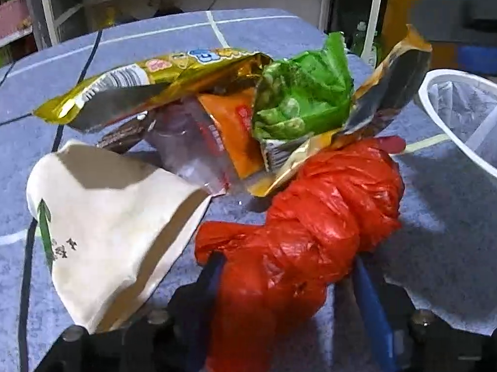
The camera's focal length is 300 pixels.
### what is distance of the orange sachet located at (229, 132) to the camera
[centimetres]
Roughly 13.2 centimetres.

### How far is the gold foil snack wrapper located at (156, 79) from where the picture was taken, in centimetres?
Close to 10.1 centimetres.

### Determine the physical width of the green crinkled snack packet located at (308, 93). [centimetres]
Something like 3.7 centimetres.

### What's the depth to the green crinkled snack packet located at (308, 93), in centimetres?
Roughly 12.9 centimetres.

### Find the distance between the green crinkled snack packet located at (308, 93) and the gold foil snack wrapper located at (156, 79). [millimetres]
It's about 65 millimetres.

